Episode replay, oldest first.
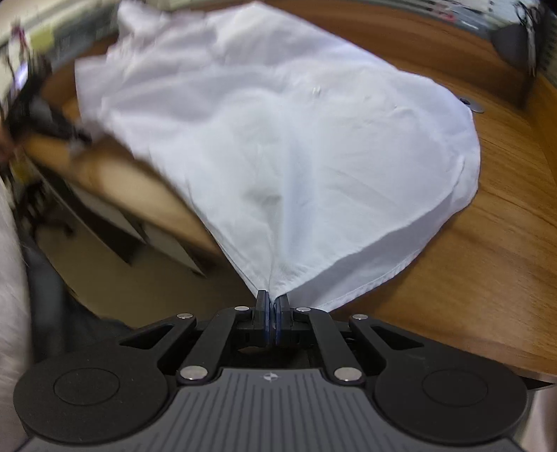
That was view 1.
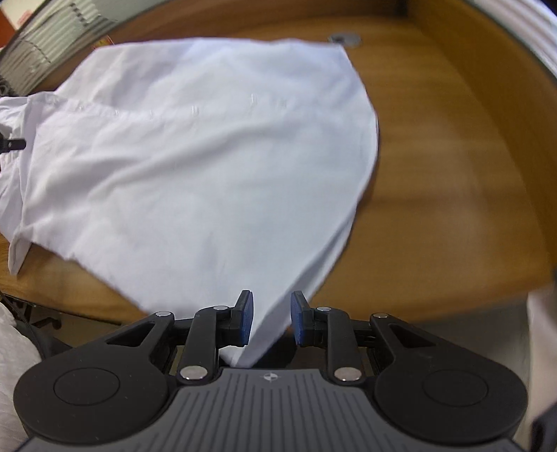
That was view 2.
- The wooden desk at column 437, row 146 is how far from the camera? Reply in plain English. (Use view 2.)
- Looks like 25 cm.
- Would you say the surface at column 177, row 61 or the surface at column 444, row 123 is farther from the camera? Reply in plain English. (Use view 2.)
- The surface at column 177, row 61 lies farther out.
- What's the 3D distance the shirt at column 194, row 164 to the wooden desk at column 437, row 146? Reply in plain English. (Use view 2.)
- They're about 28 cm apart.
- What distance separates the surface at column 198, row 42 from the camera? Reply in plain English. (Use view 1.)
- 38 cm from the camera.
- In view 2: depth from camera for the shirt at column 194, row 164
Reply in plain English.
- Approximately 28 cm.
